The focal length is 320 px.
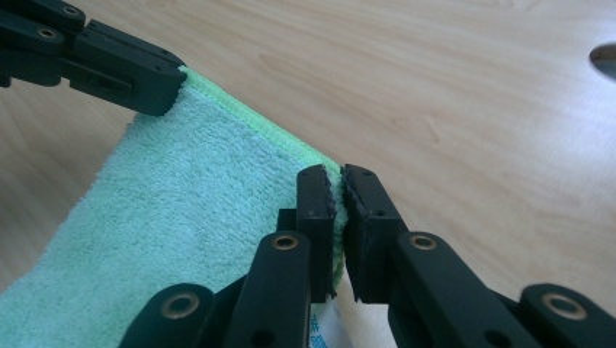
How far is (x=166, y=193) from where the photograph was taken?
11.9cm

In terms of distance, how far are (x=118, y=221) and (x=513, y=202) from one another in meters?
0.182

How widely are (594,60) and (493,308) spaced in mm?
251

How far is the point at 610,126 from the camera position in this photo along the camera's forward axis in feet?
0.589

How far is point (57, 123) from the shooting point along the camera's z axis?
234mm

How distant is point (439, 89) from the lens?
0.212 m

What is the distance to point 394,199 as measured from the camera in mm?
167

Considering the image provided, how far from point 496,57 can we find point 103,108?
293 mm

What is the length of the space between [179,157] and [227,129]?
0.072 ft

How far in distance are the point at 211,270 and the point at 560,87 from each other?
235mm

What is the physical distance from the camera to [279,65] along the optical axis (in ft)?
0.806

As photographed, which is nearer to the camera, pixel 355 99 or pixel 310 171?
pixel 310 171

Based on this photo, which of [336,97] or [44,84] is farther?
[336,97]

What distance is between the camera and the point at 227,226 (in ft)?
0.352

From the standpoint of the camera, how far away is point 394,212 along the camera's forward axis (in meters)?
0.077

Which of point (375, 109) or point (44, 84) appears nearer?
point (44, 84)

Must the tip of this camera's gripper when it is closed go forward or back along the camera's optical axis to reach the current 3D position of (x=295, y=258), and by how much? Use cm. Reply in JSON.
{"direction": "back", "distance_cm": 4.7}

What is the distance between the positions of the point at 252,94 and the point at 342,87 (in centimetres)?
6.5

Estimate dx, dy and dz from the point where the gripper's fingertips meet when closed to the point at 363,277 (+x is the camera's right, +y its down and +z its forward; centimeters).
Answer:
(0.5, 1.7, -3.4)

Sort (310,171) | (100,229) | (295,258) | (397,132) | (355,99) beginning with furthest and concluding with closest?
(355,99)
(397,132)
(100,229)
(310,171)
(295,258)

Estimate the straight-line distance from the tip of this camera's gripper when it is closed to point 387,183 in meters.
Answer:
0.071

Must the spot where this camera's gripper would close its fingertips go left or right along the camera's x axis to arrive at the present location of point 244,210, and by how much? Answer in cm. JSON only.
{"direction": "left", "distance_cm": 3.0}

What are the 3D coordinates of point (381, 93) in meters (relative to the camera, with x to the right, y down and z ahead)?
(0.051, -0.056, 0.215)

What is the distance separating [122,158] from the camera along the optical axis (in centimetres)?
13.1

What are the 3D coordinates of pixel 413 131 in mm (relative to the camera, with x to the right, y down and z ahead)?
(65, -27, 193)

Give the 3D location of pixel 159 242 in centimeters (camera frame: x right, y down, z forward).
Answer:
(-5.4, 2.5, 11.4)

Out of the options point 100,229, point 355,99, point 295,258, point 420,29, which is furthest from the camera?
point 420,29
